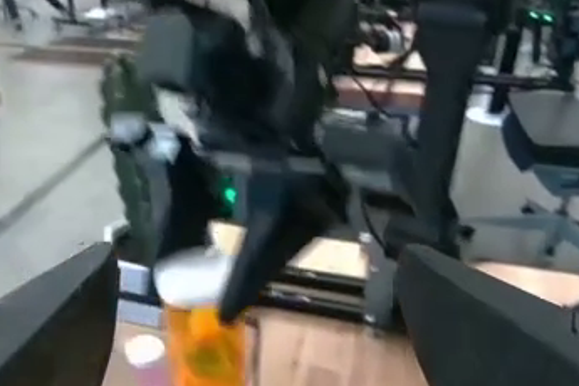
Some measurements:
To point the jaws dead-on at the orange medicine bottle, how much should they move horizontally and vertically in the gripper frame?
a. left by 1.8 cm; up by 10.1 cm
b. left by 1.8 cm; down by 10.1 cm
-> b. left by 1.8 cm; down by 10.1 cm
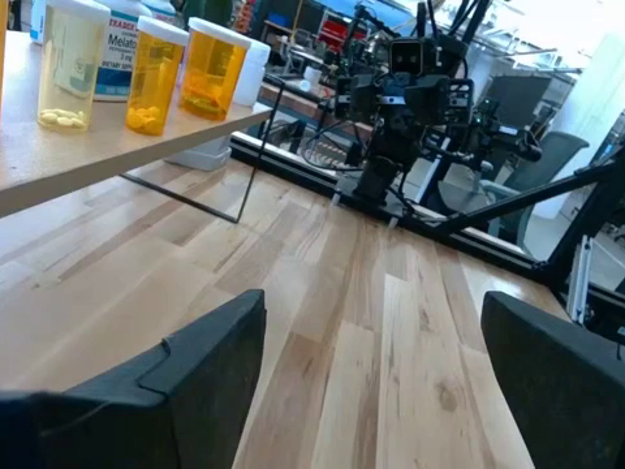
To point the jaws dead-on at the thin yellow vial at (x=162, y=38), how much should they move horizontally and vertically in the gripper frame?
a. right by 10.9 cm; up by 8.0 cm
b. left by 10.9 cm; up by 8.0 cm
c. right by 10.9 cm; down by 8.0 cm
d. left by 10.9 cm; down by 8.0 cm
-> b. left by 10.9 cm; up by 8.0 cm
